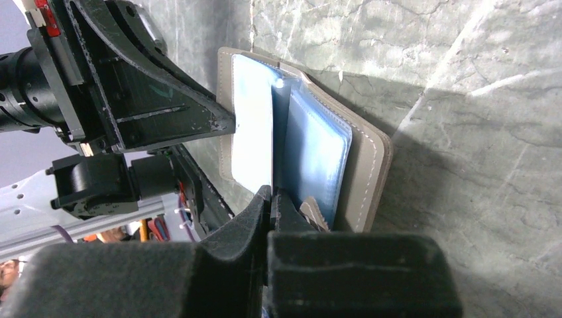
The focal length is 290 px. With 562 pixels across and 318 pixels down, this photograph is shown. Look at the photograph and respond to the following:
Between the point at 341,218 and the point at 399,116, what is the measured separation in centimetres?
4.8

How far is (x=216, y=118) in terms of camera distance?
0.203 meters

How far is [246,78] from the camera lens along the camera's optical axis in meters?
0.176

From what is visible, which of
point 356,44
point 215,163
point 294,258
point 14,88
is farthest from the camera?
point 215,163

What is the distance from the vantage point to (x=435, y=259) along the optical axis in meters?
0.033

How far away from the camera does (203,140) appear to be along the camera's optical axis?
0.326 m

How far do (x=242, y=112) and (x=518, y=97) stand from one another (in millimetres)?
148

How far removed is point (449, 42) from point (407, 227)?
68 millimetres

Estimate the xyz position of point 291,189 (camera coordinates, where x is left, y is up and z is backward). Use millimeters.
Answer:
(-3, -17, -151)

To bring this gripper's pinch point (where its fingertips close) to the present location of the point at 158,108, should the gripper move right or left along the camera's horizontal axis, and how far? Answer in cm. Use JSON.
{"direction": "left", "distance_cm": 8.5}

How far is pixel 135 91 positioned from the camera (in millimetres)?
198

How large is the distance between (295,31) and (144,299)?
14.1 centimetres

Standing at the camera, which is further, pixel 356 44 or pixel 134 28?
pixel 134 28

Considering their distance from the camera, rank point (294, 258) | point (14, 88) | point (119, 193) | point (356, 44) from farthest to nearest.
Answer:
point (119, 193)
point (14, 88)
point (356, 44)
point (294, 258)

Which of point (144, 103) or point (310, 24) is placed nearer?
point (310, 24)

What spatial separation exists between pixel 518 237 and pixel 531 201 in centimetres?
1.2

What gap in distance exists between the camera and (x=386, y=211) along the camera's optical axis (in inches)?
4.76

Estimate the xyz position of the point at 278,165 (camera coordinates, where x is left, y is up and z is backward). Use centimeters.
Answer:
(0.5, -0.5, -16.2)

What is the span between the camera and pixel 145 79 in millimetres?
196

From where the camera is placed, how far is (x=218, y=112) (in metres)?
0.202

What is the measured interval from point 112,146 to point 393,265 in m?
0.216

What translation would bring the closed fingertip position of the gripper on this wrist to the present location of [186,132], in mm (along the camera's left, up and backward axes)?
(67, 37, -59)

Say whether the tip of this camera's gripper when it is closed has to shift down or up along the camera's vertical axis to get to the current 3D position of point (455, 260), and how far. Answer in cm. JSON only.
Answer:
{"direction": "down", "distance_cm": 1.7}

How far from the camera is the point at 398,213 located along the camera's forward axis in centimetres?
11.5

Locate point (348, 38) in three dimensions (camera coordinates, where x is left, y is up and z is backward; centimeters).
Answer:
(-2.6, 4.9, -11.7)

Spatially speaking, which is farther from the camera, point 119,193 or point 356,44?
point 119,193

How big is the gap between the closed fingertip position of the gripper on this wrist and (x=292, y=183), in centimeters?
1.1
